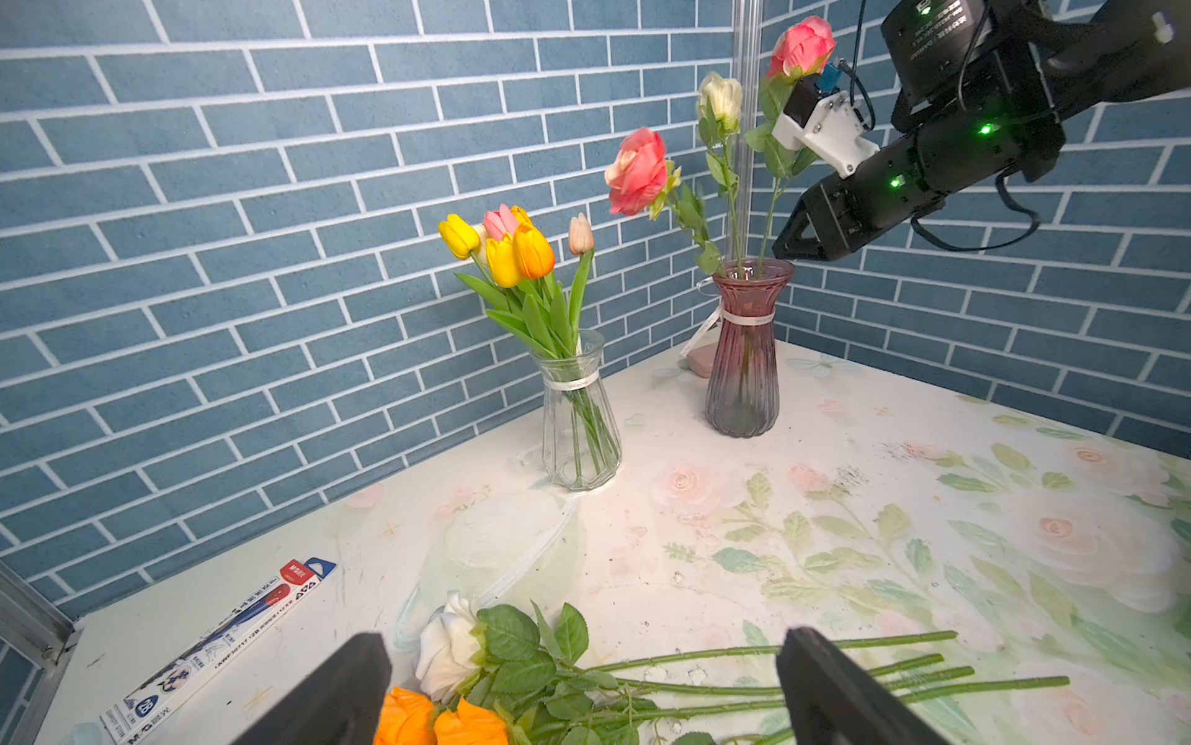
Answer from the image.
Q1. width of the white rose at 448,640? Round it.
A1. 5 cm

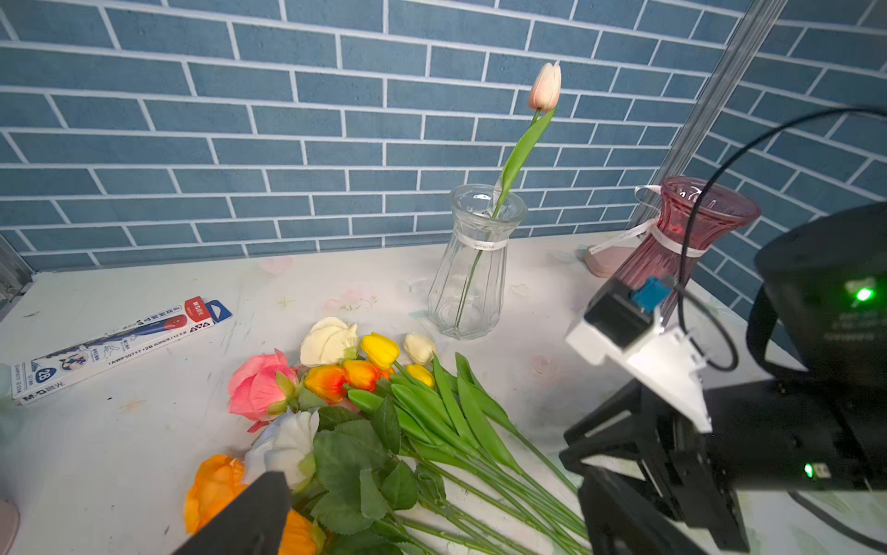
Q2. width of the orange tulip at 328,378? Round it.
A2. 4 cm

